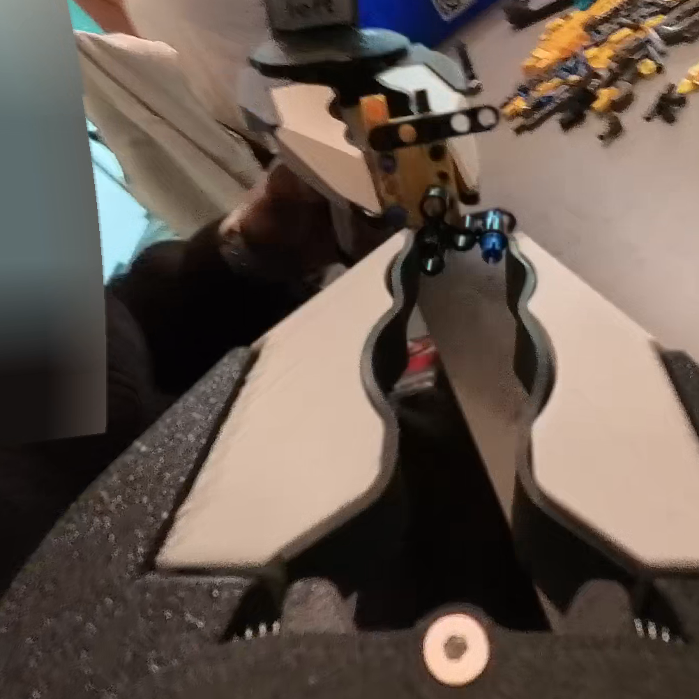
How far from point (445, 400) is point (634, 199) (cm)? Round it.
12cm
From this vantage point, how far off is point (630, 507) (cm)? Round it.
7cm
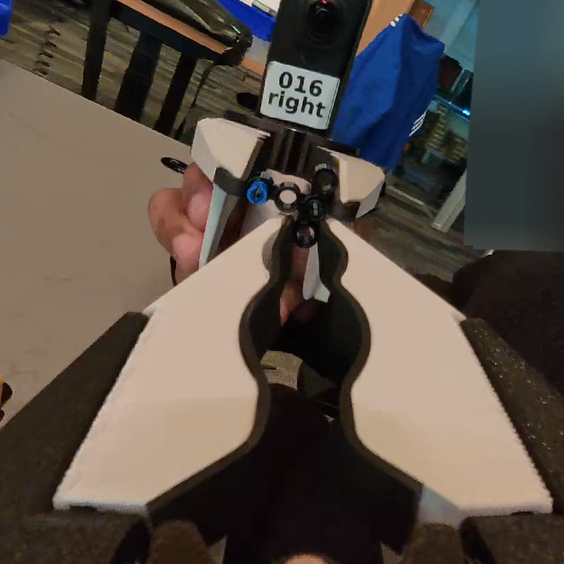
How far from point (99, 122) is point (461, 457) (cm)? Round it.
52cm
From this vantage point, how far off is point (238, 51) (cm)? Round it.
149cm
